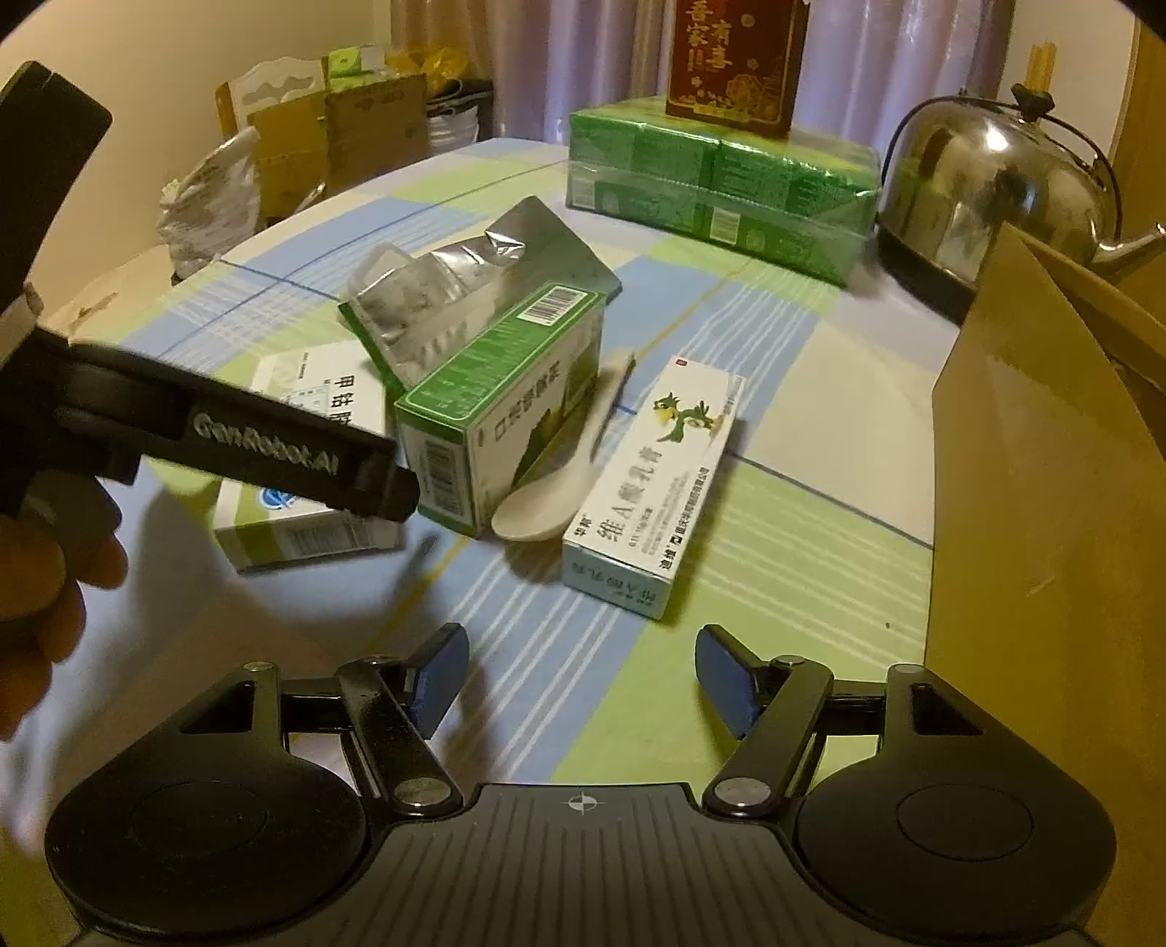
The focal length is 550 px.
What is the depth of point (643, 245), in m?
0.386
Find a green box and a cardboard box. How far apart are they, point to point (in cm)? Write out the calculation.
Green box: at (483, 416), depth ≈ 17.3 cm
Cardboard box: at (625, 544), depth ≈ 17.2 cm
Offset across the image ≈ 6.1 cm
Depth offset = 17.3 − 17.2 = 0.1 cm
Distance = √(offset across the image² + depth offset²) = √(6.1² + 0.1²) = 6.1 cm
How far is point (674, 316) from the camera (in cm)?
31.6
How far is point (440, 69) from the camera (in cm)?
110.0
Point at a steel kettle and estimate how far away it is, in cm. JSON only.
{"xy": [969, 165], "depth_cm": 29.2}
